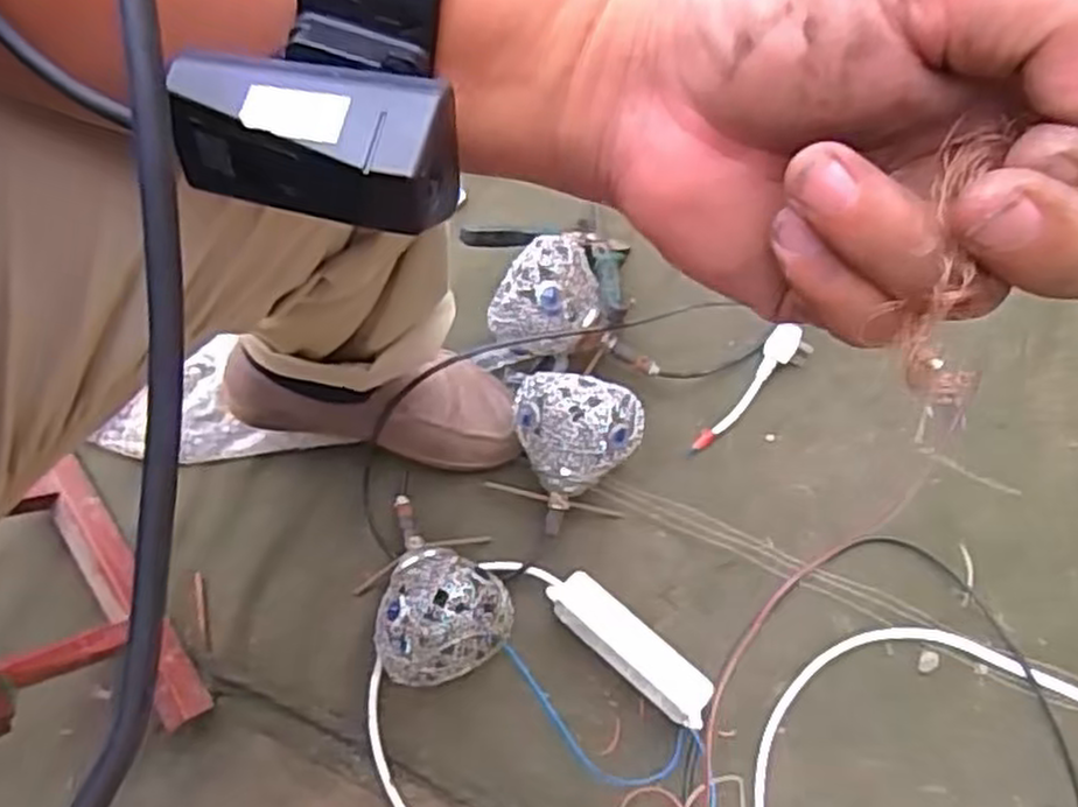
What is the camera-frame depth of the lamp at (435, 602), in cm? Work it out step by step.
Edges: (405, 496), (405, 686)
True size parallel to the image plane ≈ 15.1 cm
Apparent size = 686 - 496 = 190 px
Focal length ≈ 860 px
Distance = focal length × true size / apparent size = 860 × 15.1 / 190 = 68.3 cm
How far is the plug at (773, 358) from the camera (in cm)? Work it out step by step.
Edges: (690, 450), (806, 342)
True size parallel to the image plane ≈ 14.1 cm
Apparent size = √((806 - 690)² + (450 - 342)²) = 158 px
Distance = focal length × true size / apparent size = 860 × 14.1 / 158 = 76.7 cm
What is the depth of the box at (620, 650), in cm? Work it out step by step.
Edges: (547, 587), (702, 727)
True size parallel to the image plane ≈ 16.7 cm
Apparent size = √((702 - 547)² + (727 - 587)²) = 209 px
Distance = focal length × true size / apparent size = 860 × 16.7 / 209 = 68.7 cm
